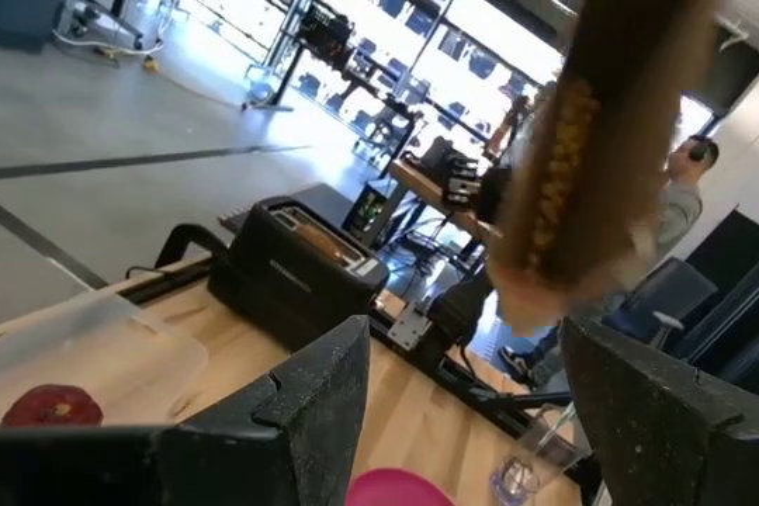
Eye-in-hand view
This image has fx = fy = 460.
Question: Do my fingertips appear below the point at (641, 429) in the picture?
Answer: No.

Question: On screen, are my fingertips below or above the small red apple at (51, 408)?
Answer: Above.

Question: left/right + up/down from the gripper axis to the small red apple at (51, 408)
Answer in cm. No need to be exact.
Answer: Left: 30 centimeters / down: 17 centimeters.

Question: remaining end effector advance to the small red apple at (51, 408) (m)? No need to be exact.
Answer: Approximately 0.19 meters.

